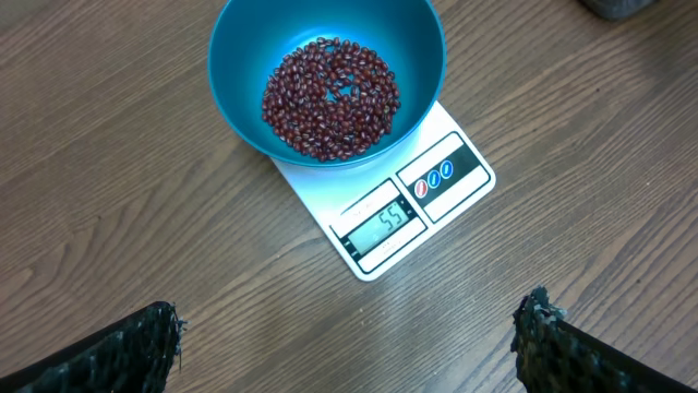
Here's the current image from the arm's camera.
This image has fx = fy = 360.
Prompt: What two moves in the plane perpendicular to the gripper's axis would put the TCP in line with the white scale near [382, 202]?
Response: To line the gripper up with the white scale near [382, 202] in its own frame, it should move 2.8 centimetres right and 6.7 centimetres down.

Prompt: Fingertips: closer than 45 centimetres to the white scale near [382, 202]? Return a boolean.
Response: true

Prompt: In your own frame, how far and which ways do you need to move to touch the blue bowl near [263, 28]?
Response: In the tool frame, the blue bowl near [263, 28] is offset from the fingertips by 7.1 centimetres left, 6.9 centimetres up and 25.0 centimetres forward.

